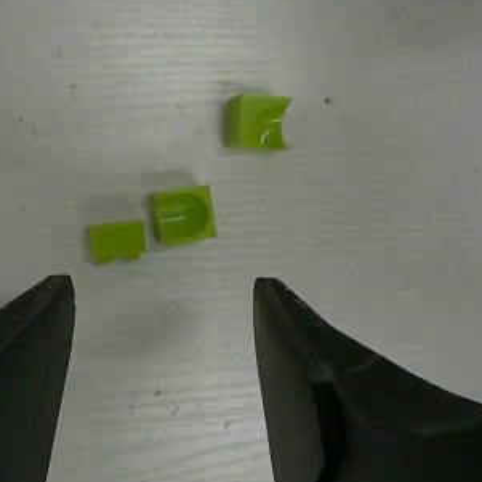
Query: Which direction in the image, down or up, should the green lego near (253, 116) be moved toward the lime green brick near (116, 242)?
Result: down
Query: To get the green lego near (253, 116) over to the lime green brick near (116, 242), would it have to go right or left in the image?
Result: left
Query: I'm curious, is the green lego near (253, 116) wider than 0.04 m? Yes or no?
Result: no
